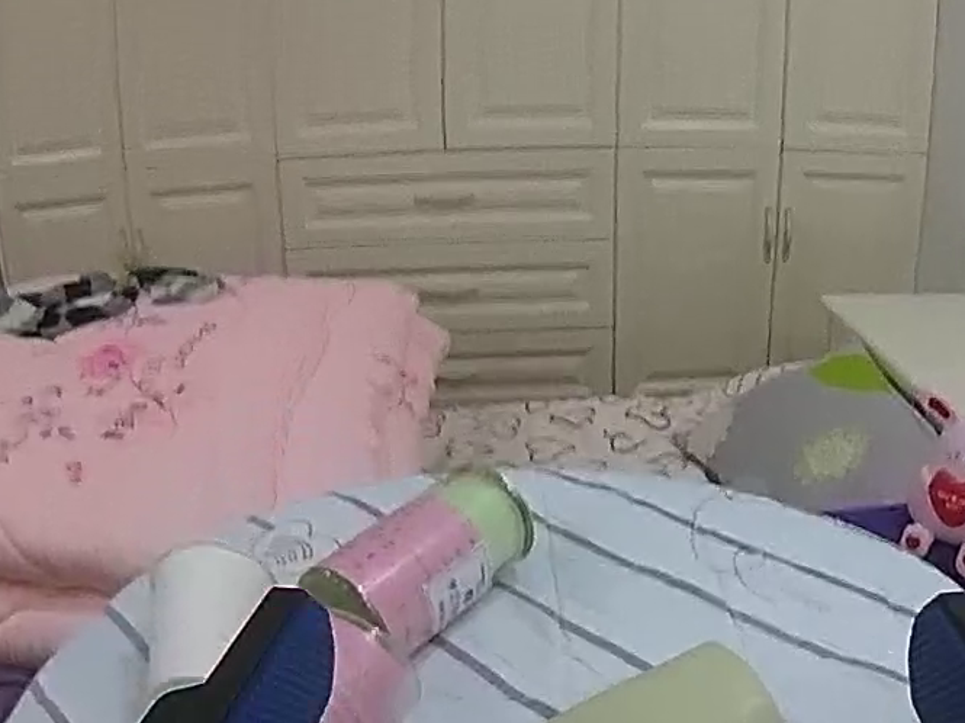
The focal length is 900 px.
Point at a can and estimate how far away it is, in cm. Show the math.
Location: (411, 571)
Endpoints: (390, 515), (463, 612)
Size in the image = √((463 − 390)² + (612 − 515)²) = 121 px
Real size ≈ 6.4 cm
Depth = focal length × real size ÷ size in the image = 900 × 6.4 ÷ 121 = 47.6 cm
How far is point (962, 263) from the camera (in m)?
1.992
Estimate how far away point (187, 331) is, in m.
1.310
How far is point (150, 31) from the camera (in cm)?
176.5
